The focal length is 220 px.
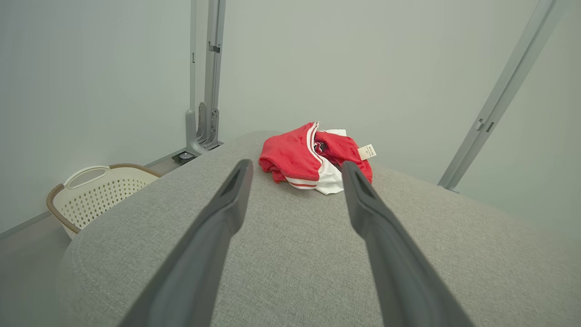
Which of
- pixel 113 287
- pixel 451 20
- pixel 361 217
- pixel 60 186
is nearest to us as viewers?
pixel 361 217

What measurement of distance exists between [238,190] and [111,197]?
76.5cm

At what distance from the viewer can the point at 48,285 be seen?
448 millimetres

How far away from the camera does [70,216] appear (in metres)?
0.547

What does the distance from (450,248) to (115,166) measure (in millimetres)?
800

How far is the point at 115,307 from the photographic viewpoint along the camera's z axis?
188 mm

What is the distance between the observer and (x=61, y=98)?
0.479 metres

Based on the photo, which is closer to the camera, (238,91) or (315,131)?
(315,131)

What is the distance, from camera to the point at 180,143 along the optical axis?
2.847 ft

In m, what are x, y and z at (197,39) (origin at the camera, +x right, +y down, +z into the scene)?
(-0.321, -0.408, 0.768)

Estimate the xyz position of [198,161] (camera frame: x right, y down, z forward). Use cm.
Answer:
(-16.4, 1.1, 39.9)

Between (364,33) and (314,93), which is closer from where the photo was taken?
(364,33)

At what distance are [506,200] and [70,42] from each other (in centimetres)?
131.4

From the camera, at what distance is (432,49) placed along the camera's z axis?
63.4 cm

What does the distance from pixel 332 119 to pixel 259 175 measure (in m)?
0.510

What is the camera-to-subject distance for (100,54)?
51.5cm

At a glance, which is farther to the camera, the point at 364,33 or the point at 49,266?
the point at 364,33

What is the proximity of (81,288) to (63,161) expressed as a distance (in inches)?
19.93

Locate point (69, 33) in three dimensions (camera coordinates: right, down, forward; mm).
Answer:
(-471, -262, 447)

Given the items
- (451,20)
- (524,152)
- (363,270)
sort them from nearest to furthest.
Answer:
(363,270) → (451,20) → (524,152)

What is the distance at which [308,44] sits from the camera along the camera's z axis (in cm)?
74.0

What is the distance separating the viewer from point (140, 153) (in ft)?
2.371

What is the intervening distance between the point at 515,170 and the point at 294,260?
33.50 inches
